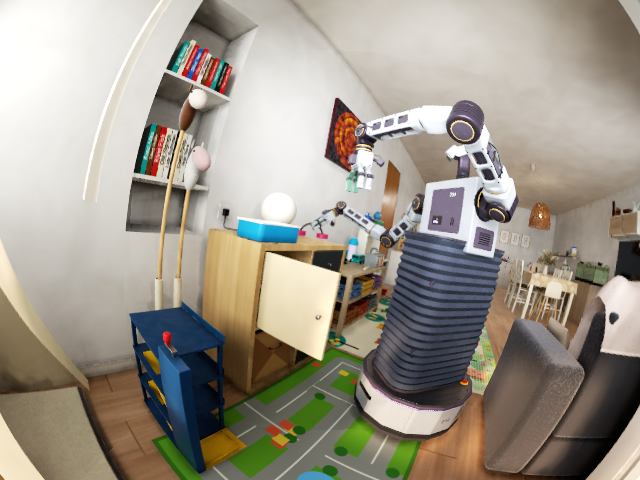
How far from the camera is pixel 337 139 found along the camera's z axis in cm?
204.9

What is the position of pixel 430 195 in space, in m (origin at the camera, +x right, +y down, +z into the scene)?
(0.519, -0.209, 1.044)

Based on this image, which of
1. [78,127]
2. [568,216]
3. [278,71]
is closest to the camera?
[78,127]

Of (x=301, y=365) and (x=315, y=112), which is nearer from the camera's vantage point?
(x=301, y=365)

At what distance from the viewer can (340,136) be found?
208.1 centimetres

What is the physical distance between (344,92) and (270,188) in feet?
4.394

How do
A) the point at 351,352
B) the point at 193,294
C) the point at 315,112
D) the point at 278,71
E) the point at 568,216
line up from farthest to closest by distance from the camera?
the point at 568,216 → the point at 315,112 → the point at 351,352 → the point at 278,71 → the point at 193,294

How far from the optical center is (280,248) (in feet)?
3.396

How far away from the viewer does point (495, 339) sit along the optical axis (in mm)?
2028

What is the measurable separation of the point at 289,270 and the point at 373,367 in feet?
2.059

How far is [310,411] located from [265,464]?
393 mm

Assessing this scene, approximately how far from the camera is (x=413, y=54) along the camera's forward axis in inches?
63.16

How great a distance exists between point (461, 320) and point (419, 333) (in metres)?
0.203

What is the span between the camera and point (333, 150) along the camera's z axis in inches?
79.87

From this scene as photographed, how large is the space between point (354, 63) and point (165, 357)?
265.3 cm

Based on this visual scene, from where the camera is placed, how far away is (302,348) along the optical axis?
856mm

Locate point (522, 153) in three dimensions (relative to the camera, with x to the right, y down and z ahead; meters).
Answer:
(3.117, -1.331, 2.635)

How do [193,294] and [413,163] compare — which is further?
[413,163]

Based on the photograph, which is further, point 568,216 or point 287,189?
point 568,216

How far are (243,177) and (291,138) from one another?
50.8cm

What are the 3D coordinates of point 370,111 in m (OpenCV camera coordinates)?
(0.612, -1.556, 2.606)

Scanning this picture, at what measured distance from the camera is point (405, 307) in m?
0.918

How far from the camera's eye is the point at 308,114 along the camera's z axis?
170.3cm
